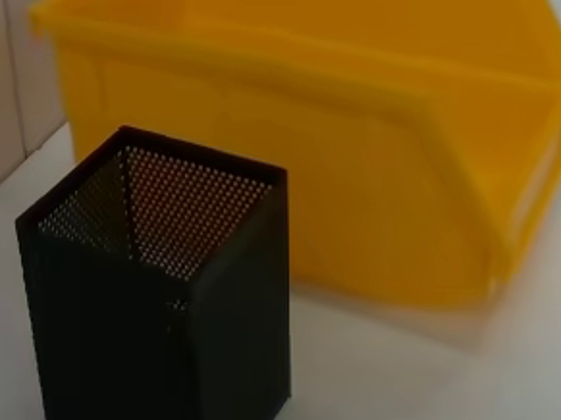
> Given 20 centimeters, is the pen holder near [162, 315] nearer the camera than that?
No
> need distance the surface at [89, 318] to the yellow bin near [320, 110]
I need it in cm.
About 13.4 centimeters, straight-line.
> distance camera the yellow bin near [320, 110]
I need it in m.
That's 0.476 meters.
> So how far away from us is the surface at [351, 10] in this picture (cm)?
The depth is 59.1 centimeters.
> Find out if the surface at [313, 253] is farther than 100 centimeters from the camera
No
